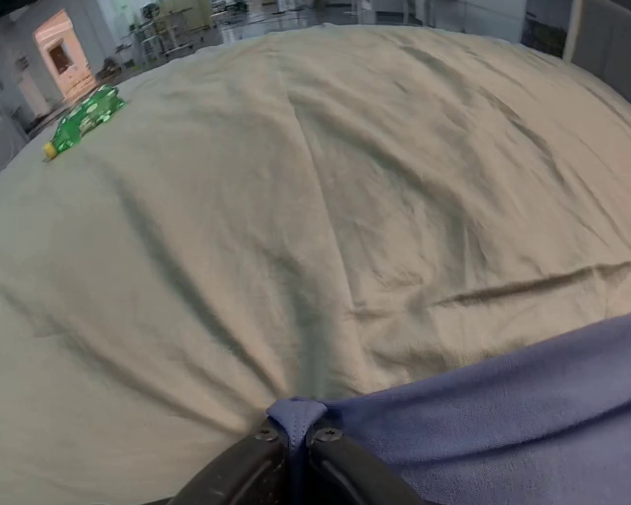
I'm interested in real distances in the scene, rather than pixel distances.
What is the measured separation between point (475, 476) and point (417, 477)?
0.026 meters

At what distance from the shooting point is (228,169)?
17.3 cm

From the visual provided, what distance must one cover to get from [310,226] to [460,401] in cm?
10.1

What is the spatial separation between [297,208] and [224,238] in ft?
0.130

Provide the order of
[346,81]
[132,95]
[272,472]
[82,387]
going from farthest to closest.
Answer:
[132,95] > [346,81] > [82,387] > [272,472]

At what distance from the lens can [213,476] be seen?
0.176ft

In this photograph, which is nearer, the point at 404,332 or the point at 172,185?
the point at 404,332

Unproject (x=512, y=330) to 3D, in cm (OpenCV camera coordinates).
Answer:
(8.7, 3.0, 10.0)

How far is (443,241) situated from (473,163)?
3.07 inches

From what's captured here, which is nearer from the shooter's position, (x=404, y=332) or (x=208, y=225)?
(x=404, y=332)

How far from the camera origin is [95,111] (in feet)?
1.120

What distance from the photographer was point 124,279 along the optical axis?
127 mm

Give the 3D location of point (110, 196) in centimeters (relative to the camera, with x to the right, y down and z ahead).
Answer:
(-16.0, -5.1, 18.1)

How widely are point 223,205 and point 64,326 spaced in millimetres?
119

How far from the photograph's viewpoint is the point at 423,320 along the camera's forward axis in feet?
0.344

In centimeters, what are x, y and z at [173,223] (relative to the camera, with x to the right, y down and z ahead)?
(-8.1, -1.9, 14.7)

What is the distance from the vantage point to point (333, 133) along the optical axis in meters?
0.189

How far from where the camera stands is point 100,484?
6.4cm

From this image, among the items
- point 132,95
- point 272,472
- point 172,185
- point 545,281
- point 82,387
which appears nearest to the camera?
point 272,472

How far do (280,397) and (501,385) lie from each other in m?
0.088

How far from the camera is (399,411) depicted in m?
0.088

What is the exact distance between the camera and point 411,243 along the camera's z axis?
0.409ft

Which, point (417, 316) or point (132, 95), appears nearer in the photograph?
point (417, 316)
